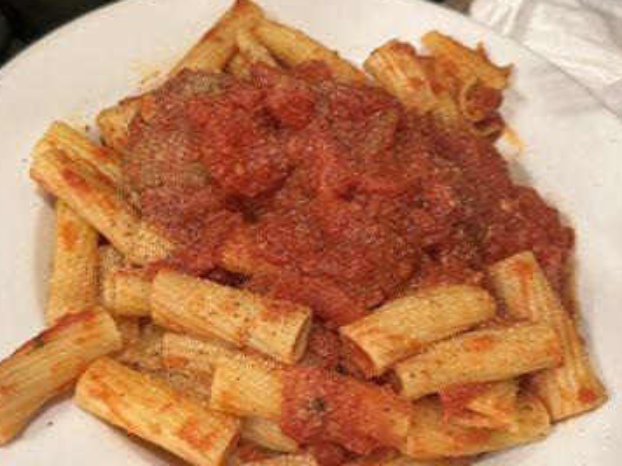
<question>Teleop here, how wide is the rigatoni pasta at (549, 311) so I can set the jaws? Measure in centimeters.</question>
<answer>About 1.8 cm</answer>
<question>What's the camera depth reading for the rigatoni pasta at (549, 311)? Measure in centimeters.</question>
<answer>About 36.6 cm</answer>
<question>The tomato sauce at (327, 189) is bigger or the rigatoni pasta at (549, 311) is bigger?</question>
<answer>The tomato sauce</answer>
